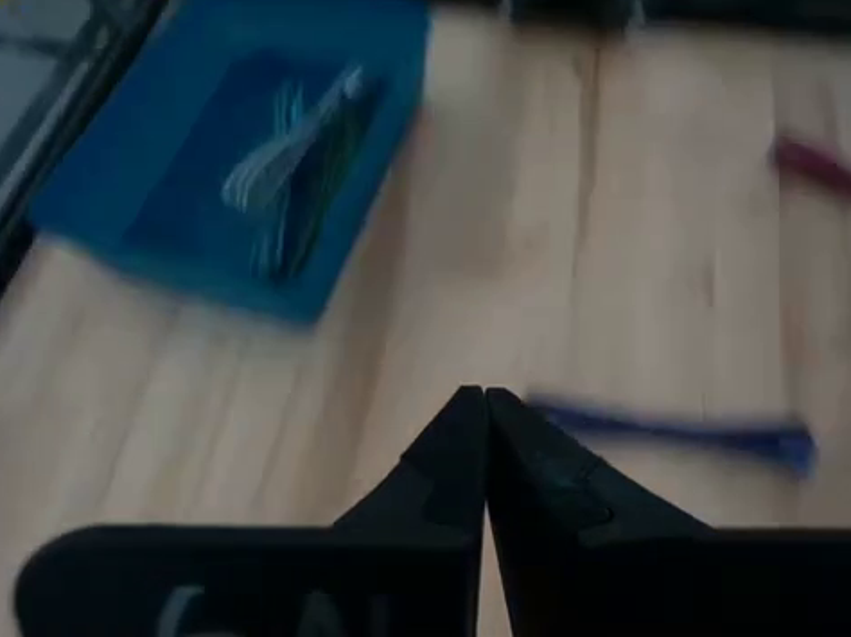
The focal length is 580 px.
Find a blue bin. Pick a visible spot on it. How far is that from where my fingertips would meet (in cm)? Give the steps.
Where the fingertips would meet: at (492, 421), depth ≈ 11.0 cm
Blue bin: at (130, 196), depth ≈ 42.3 cm
Forward = object depth - fingertip depth = 42.3 - 11.0 = 31.3 cm
Right of the fingertips ≈ -23.6 cm
Down from the fingertips ≈ -10.9 cm
Distance = √(forward² + right² + down²) = √(31.3² + (-23.6)² + (-10.9)²) = 40.7 cm
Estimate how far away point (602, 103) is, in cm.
45.8
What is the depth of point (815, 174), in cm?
41.1
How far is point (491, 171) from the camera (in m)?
0.433
